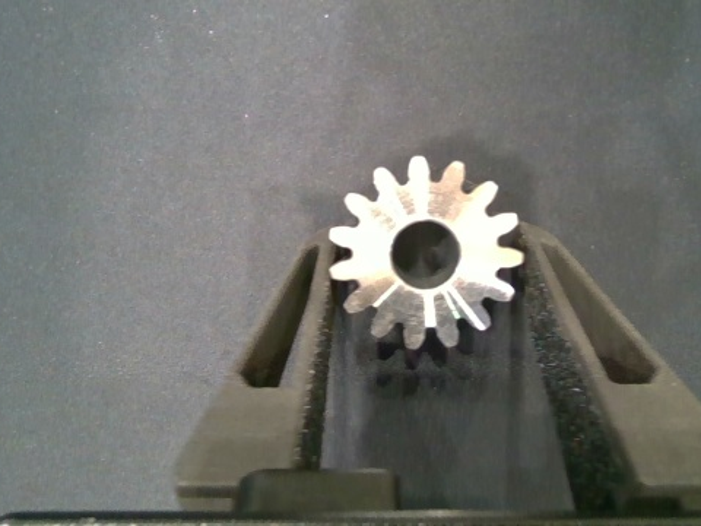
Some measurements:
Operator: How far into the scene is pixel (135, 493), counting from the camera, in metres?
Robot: Approximately 0.144 metres.
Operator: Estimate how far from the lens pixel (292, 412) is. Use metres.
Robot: Approximately 0.072 metres.
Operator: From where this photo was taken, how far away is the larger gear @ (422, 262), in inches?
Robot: Approximately 4.4 inches.
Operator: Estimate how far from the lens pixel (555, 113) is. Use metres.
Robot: Approximately 0.119 metres.
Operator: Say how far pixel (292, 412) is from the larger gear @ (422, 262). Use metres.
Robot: Approximately 0.053 metres.
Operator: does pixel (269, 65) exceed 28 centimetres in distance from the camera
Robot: No.
